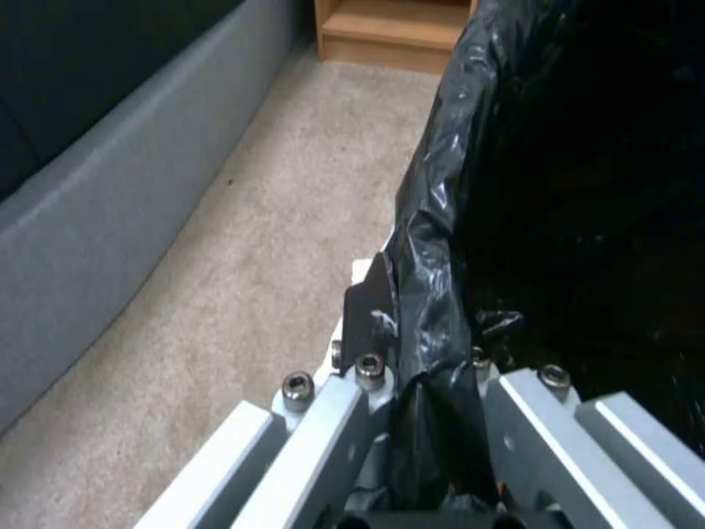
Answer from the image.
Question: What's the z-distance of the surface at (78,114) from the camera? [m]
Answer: About 0.444 m.

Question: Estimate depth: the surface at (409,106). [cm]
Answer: About 82.1 cm.

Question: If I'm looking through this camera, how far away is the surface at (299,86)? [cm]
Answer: About 88.1 cm.

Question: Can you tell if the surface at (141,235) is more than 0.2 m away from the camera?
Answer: Yes.

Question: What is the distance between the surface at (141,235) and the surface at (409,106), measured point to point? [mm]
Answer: About 583 mm.

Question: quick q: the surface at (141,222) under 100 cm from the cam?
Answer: Yes.

